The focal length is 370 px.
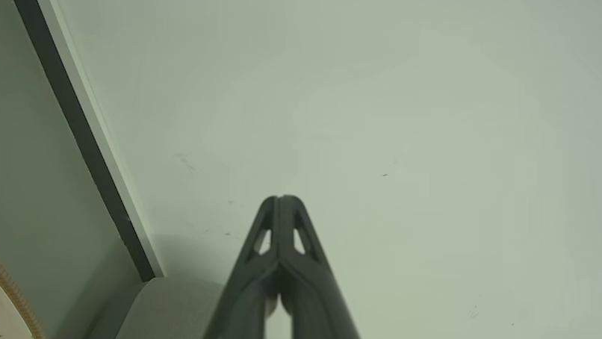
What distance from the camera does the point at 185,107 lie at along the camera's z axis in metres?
0.612

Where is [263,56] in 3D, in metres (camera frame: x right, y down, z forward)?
(-0.058, -0.176, 0.574)

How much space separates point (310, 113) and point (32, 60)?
481 millimetres

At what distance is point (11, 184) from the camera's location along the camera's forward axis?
1.691 ft

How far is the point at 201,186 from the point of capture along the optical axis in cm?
68.8

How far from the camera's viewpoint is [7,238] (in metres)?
0.509

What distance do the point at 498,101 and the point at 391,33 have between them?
18.7 cm

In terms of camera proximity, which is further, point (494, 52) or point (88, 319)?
point (88, 319)

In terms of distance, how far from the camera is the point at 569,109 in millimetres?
549

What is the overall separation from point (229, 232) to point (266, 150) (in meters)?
0.206

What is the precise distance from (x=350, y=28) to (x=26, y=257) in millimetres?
619

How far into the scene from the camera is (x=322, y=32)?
1.817ft

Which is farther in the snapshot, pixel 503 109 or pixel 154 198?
pixel 154 198

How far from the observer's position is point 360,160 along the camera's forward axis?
0.603 metres

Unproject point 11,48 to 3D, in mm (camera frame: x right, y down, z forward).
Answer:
(-459, -195, 546)

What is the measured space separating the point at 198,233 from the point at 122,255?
199 mm

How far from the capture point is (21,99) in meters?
0.546

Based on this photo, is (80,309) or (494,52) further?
(80,309)

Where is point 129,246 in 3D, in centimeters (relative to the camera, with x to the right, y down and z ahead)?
(-37.8, 16.9, 76.7)

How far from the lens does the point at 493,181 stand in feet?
1.937

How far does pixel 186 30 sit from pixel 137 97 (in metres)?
0.142
